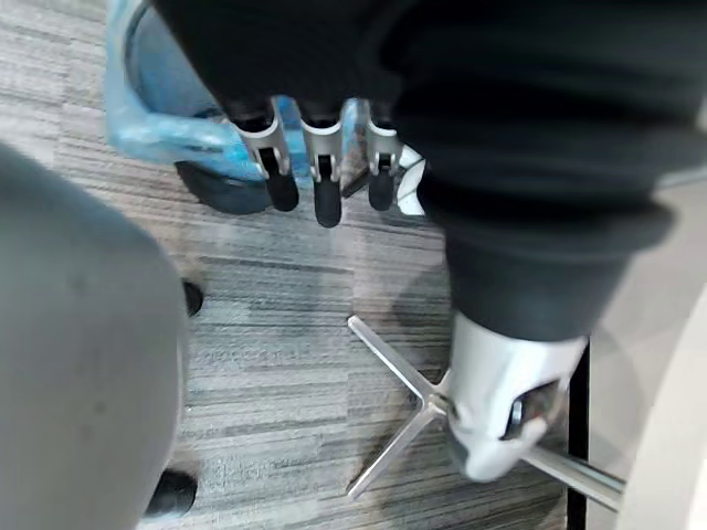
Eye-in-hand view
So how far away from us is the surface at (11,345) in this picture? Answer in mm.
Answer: Close to 103 mm.
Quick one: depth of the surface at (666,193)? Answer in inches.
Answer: 27.7 in from the camera.
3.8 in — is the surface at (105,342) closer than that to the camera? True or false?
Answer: False.
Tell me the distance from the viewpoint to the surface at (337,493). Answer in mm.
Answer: Estimated at 609 mm.
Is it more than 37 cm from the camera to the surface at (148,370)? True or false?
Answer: False.
